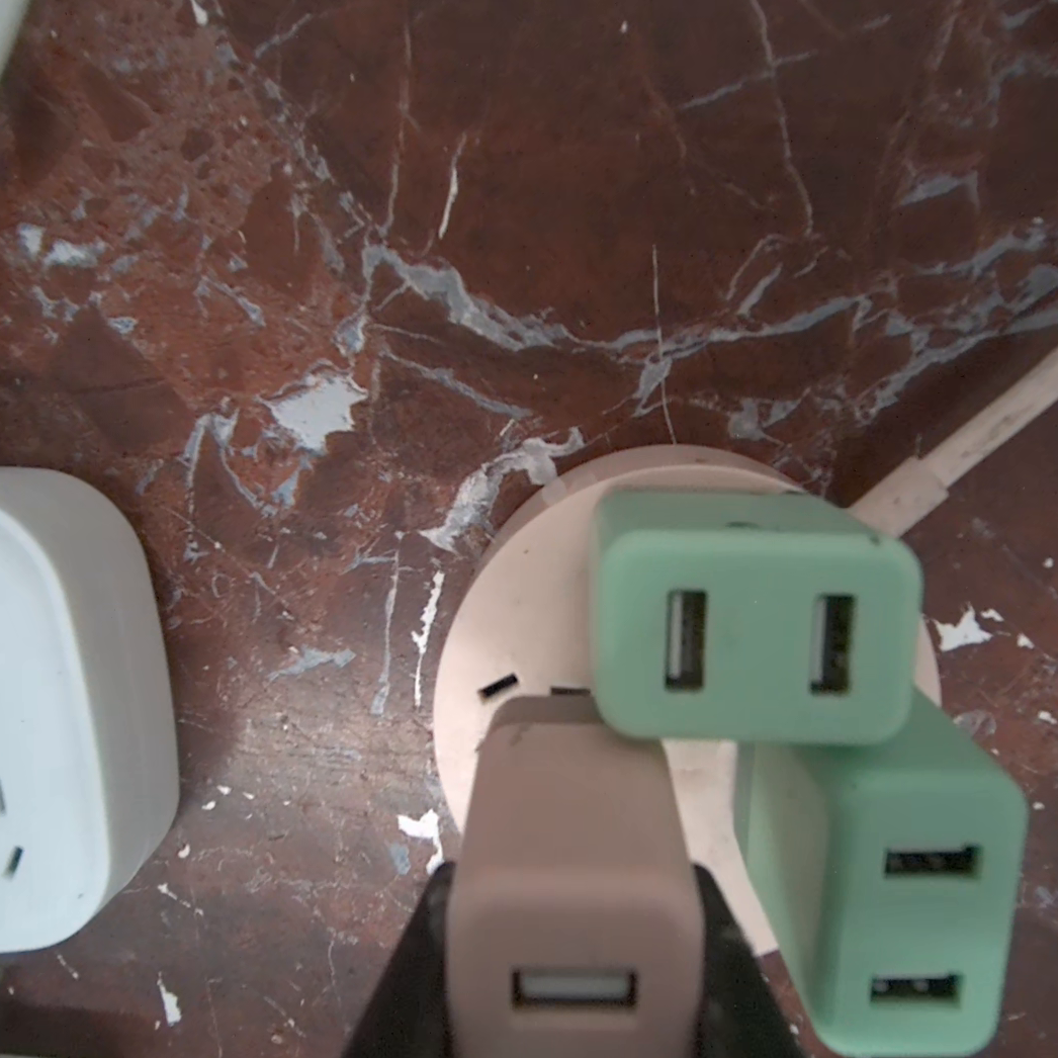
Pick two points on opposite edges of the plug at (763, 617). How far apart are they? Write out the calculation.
Actual size: about 4.0 cm
Opposite edges: (593, 612), (918, 622)
Size in the image = sqrt((918 - 593)^2 + (622 - 612)^2) = 325 px
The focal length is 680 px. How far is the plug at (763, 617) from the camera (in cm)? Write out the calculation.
Distance from the camera = focal length * actual size / size in the image = 680 * 4.0 / 325 = 8.4 cm
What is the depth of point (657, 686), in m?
0.09
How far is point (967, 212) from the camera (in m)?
0.14
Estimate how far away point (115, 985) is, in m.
0.18
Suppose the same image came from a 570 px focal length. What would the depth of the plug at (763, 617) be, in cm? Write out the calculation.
Distance from the camera = focal length * actual size / size in the image = 570 * 4.0 / 325 = 7.0 cm
